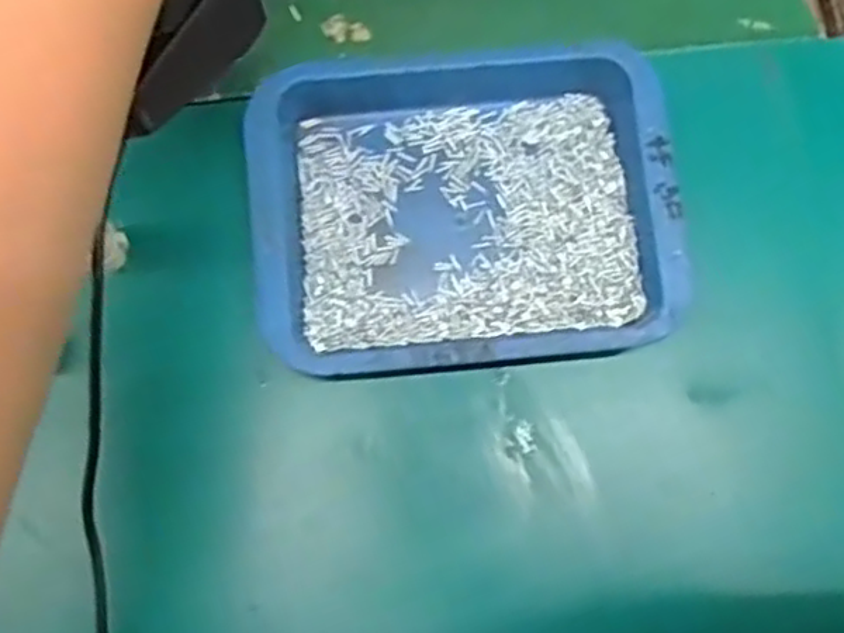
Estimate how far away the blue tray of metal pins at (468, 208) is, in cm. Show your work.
Endpoints: (248, 203), (683, 203)
Actual size ~ 16.6 cm
Size in pixels = 683 - 248 = 435 px
Focal length ~ 880 px
Distance = focal length * actual size / size in pixels = 880 * 16.6 / 435 = 33.6 cm
